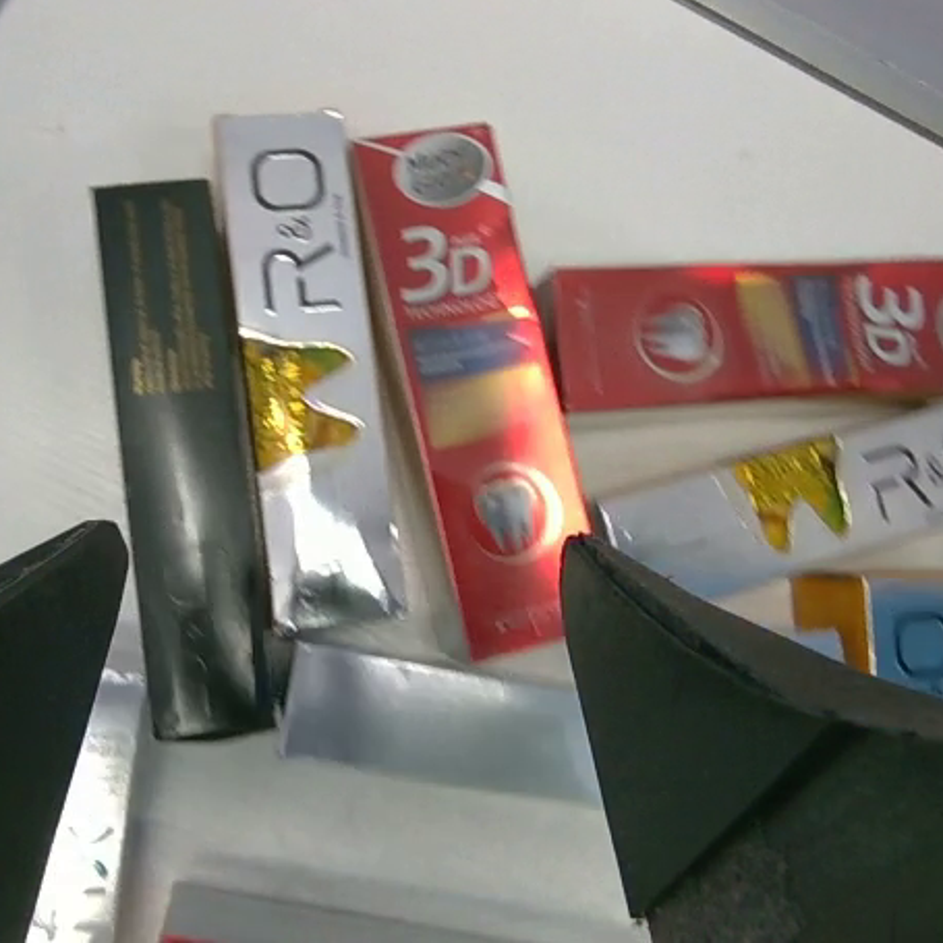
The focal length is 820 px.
Operator: hand left of the silver toothpaste box at <284, 185>?
Robot: no
Operator: right or left: where does the red box at <450, 291> have to go to get to the silver toothpaste box at <284, 185>?
Robot: left
